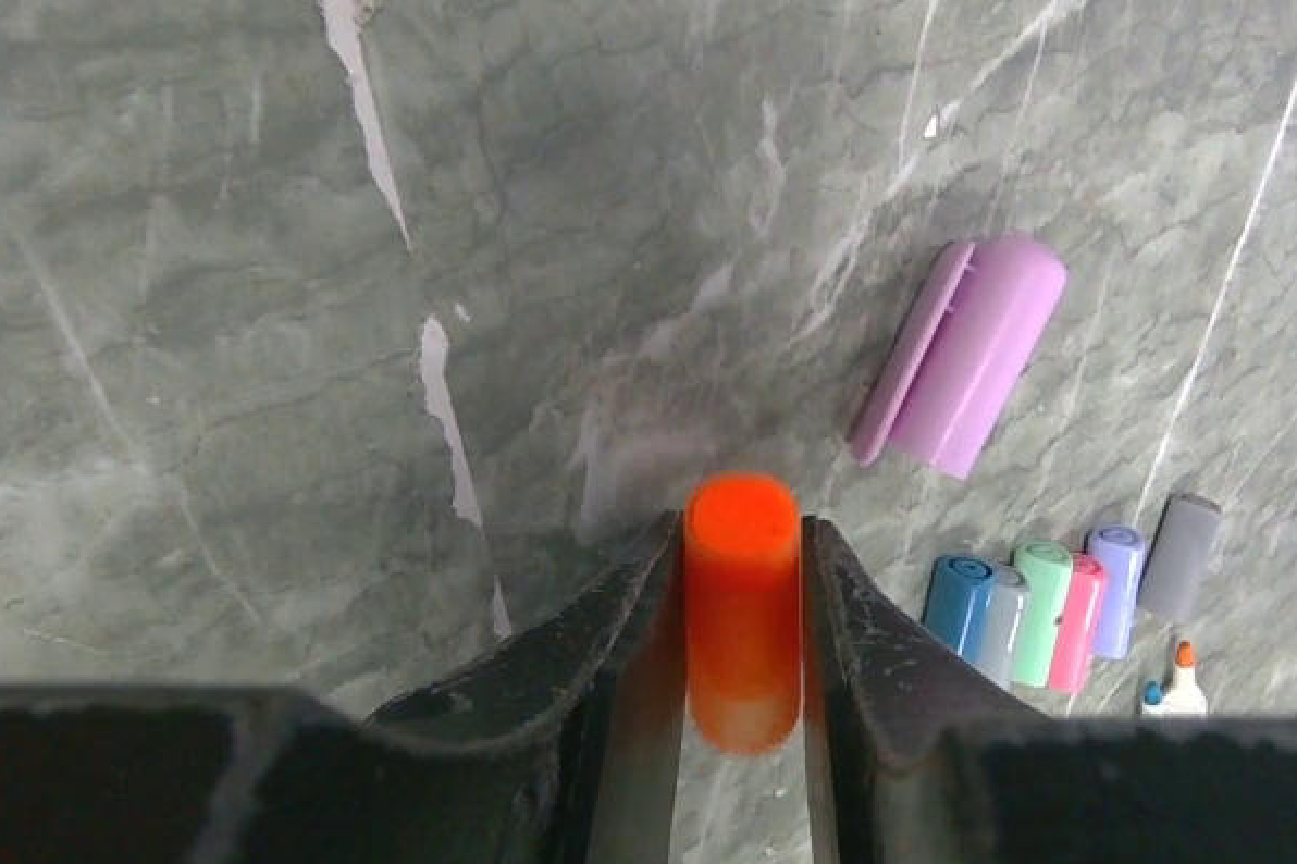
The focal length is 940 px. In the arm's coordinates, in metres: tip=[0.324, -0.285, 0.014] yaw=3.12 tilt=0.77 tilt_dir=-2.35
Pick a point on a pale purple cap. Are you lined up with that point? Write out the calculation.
Pale purple cap: at (962, 351)
Spot straight below the gripper: (721, 512)
Error right in the picture ≈ 0.033 m
Error up in the picture ≈ 0.028 m
Picture right, in the arm's axes = (cos(yaw), sin(yaw)) = (cos(3.12), sin(3.12)) = (-1.000, 0.022)
Picture up, in the arm's axes = (-sin(yaw), cos(yaw)) = (-0.022, -1.000)
Move = error right * picture right + error up * picture up = 0.033 * (-1.000, 0.022) + 0.028 * (-0.022, -1.000) = (-0.034, -0.027) m
Target = tip + move = (0.324, -0.285) + (-0.034, -0.027) = (0.290, -0.312) m
Distance to move = sqrt((-0.034)^2 + (-0.027)^2) = 0.043 m
Lined up (within 0.02 m)? 0.043 >= 0.02, so no
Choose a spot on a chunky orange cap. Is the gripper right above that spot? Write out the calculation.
Chunky orange cap: at (740, 636)
Spot straight below the gripper: (721, 512)
Error right in the picture ≈ -0.012 m (measured in the arm's xy plane; from this camera angle, the point appears right of the landing spot)
Error up in the picture ≈ -0.005 m
Picture right, in the arm's axes = (cos(yaw), sin(yaw)) = (cos(3.12), sin(3.12)) = (-1.000, 0.022)
Picture up, in the arm's axes = (-sin(yaw), cos(yaw)) = (-0.022, -1.000)
Move = error right * picture right + error up * picture up = -0.012 * (-1.000, 0.022) + (-0.005) * (-0.022, -1.000) = (0.012, 0.005) m
Target = tip + move = (0.324, -0.285) + (0.012, 0.005) = (0.336, -0.280) m
Distance to move = sqrt(0.012^2 + 0.005^2) = 0.013 m
Lined up (within 0.02 m)? 0.013 < 0.02, so yes
